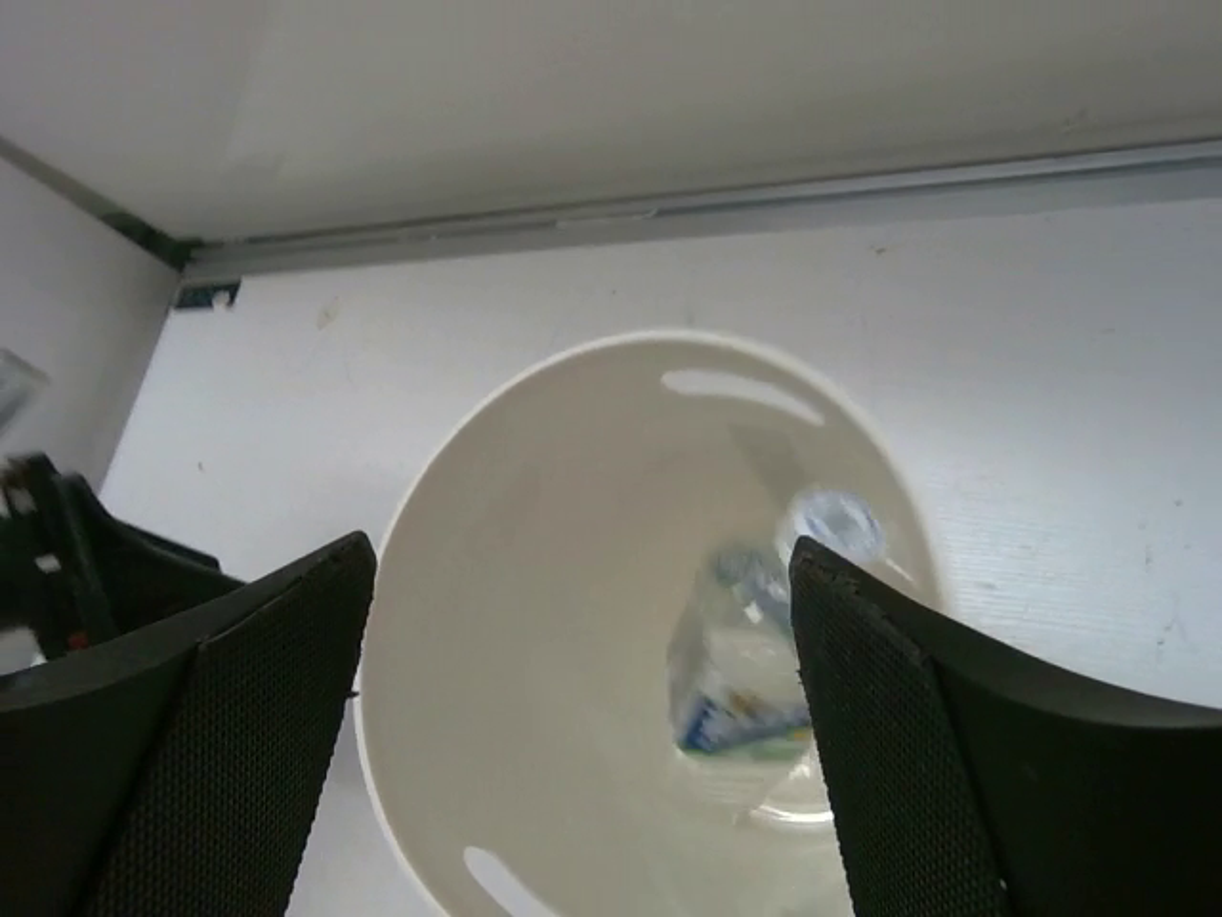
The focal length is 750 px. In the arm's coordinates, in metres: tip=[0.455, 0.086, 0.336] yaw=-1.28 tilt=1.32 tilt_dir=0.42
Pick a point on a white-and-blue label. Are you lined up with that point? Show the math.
White-and-blue label: pixel (743, 667)
Spot straight below the gripper: (852, 704)
Error right in the image ≈ -0.020 m
Error up in the image ≈ 0.003 m
Image right, in the arm's axes = (cos(yaw), sin(yaw)) = (cos(-1.28), sin(-1.28)) = (0.287, -0.958)
Image up, in the arm's axes = (-sin(yaw), cos(yaw)) = (0.958, 0.287)
Move = error right · image right + error up · image up = -0.020 · (0.287, -0.958) + 0.003 · (0.958, 0.287) = (-0.003, 0.020) m
Target = tip + move = (0.455, 0.086) + (-0.003, 0.020) = (0.452, 0.106) m
Length of the move = √((-0.003)² + 0.020²) = 0.02022 m
Lined up (within 0.02 m)? 0.02022 ≥ 0.02, so no
